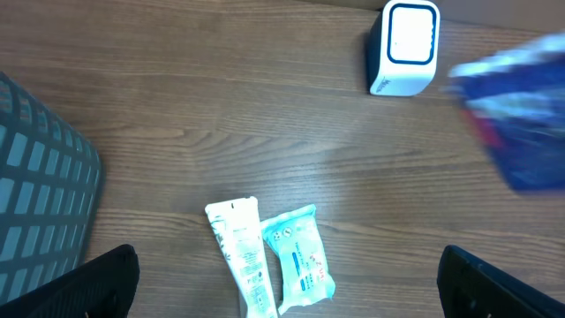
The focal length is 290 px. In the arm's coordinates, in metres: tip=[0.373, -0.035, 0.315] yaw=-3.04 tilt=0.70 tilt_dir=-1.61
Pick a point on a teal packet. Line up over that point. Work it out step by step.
Teal packet: at (291, 234)
Going straight down, the gripper lands at: (255, 236)
Gap right in the image ≈ 0.049 m
Gap up in the image ≈ 0.004 m
Image right, in the arm's axes = (cos(yaw), sin(yaw)) = (cos(-3.04), sin(-3.04)) = (-0.995, -0.101)
Image up, in the arm's axes = (-sin(yaw), cos(yaw)) = (0.101, -0.995)
Move = gap right · image right + gap up · image up = 0.049 · (-0.995, -0.101) + 0.004 · (0.101, -0.995) = (-0.048, -0.009) m
Goal = tip + move = (0.373, -0.035) + (-0.048, -0.009) = (0.325, -0.044) m
Length of the move = √((-0.048)² + (-0.009)²) = 0.049 m
Lined up to begin with (within 0.02 m)? 0.049 ≥ 0.02, so no
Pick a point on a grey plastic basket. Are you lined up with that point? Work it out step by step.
Grey plastic basket: at (51, 171)
Going straight down, the gripper lands at: (255, 236)
Gap right in the image ≈ -0.196 m
Gap up in the image ≈ 0.059 m
Image right, in the arm's axes = (cos(yaw), sin(yaw)) = (cos(-3.04), sin(-3.04)) = (-0.995, -0.101)
Image up, in the arm's axes = (-sin(yaw), cos(yaw)) = (0.101, -0.995)
Move = gap right · image right + gap up · image up = -0.196 · (-0.995, -0.101) + 0.059 · (0.101, -0.995) = (0.201, -0.039) m
Goal = tip + move = (0.373, -0.035) + (0.201, -0.039) = (0.574, -0.074) m
Length of the move = √(0.201² + (-0.039)²) = 0.205 m
Lined up (within 0.02 m)? 0.205 ≥ 0.02, so no
